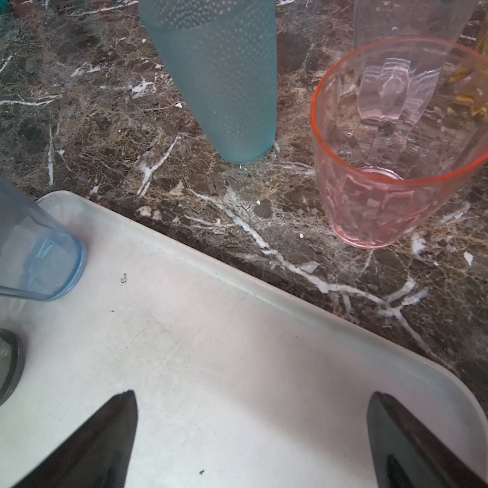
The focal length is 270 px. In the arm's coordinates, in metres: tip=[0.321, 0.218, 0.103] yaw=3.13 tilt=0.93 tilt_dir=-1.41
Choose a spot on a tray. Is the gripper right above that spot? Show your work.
Tray: pixel (254, 377)
Spot straight below the gripper: (276, 401)
Offset right in the image ≈ -0.014 m
Offset up in the image ≈ 0.014 m
Image right, in the arm's axes = (cos(yaw), sin(yaw)) = (cos(3.13), sin(3.13)) = (-1.000, 0.012)
Image up, in the arm's axes = (-sin(yaw), cos(yaw)) = (-0.012, -1.000)
Move = offset right · image right + offset up · image up = -0.014 · (-1.000, 0.012) + 0.014 · (-0.012, -1.000) = (0.014, -0.014) m
Goal = tip + move = (0.321, 0.218) + (0.014, -0.014) = (0.335, 0.204) m
Length of the move = √(0.014² + (-0.014)²) = 0.01980 m
Lined up (within 0.02 m)? 0.01980 < 0.02, so yes
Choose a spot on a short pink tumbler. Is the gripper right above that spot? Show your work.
Short pink tumbler: pixel (411, 109)
Spot straight below the gripper: (276, 401)
Offset right in the image ≈ 0.094 m
Offset up in the image ≈ 0.145 m
Image right, in the arm's axes = (cos(yaw), sin(yaw)) = (cos(3.13), sin(3.13)) = (-1.000, 0.012)
Image up, in the arm's axes = (-sin(yaw), cos(yaw)) = (-0.012, -1.000)
Move = offset right · image right + offset up · image up = 0.094 · (-1.000, 0.012) + 0.145 · (-0.012, -1.000) = (-0.096, -0.144) m
Goal = tip + move = (0.321, 0.218) + (-0.096, -0.144) = (0.225, 0.074) m
Length of the move = √((-0.096)² + (-0.144)²) = 0.173 m
Lined up (within 0.02 m)? 0.173 ≥ 0.02, so no
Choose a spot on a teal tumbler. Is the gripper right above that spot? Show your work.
Teal tumbler: pixel (213, 38)
Spot straight below the gripper: (276, 401)
Offset right in the image ≈ -0.012 m
Offset up in the image ≈ 0.164 m
Image right, in the arm's axes = (cos(yaw), sin(yaw)) = (cos(3.13), sin(3.13)) = (-1.000, 0.012)
Image up, in the arm's axes = (-sin(yaw), cos(yaw)) = (-0.012, -1.000)
Move = offset right · image right + offset up · image up = -0.012 · (-1.000, 0.012) + 0.164 · (-0.012, -1.000) = (0.010, -0.164) m
Goal = tip + move = (0.321, 0.218) + (0.010, -0.164) = (0.331, 0.054) m
Length of the move = √(0.010² + (-0.164)²) = 0.164 m
Lined up (within 0.02 m)? 0.164 ≥ 0.02, so no
